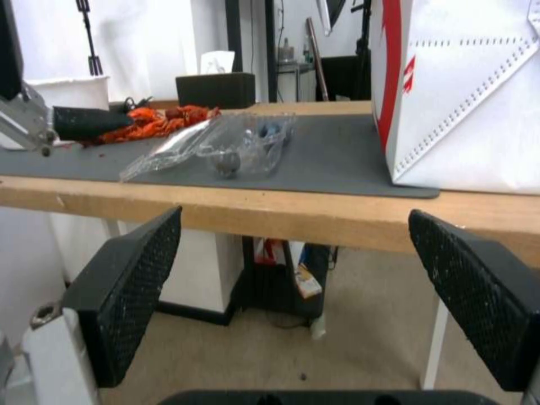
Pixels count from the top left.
**Say the depth of the spot at (101,231).**
From where the picture was taken, the spot at (101,231) is about 1.31 m away.

**Is the spot at (313,271) set back farther from the camera than the spot at (336,356)?**
Yes

**Tell me the distance between the camera and the spot at (316,316).**
The distance from the camera to the spot at (316,316) is 1.18 m.

